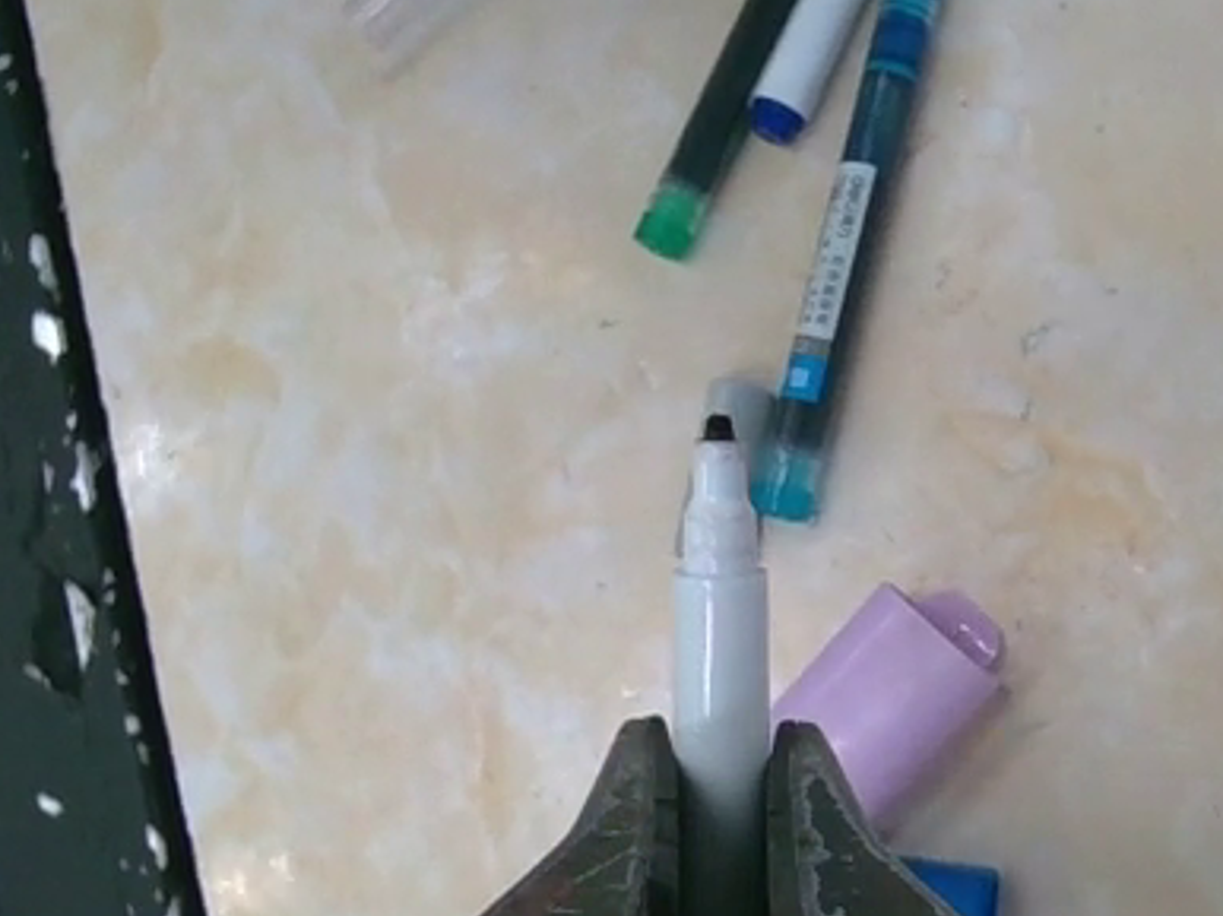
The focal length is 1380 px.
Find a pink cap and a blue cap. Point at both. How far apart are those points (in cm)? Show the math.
Pink cap: pixel (891, 692), depth: about 20.5 cm
Blue cap: pixel (771, 115), depth: about 23.2 cm
Difference in the image plane: about 9.7 cm
Depth difference = 23.2 - 20.5 = 2.7 cm
Distance = sqrt(difference in the image plane^2 + depth difference^2) = sqrt(9.7^2 + 2.7^2) = 10.1 cm
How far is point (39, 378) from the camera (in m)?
0.279
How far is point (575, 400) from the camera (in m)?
0.245
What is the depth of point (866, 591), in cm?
22.6
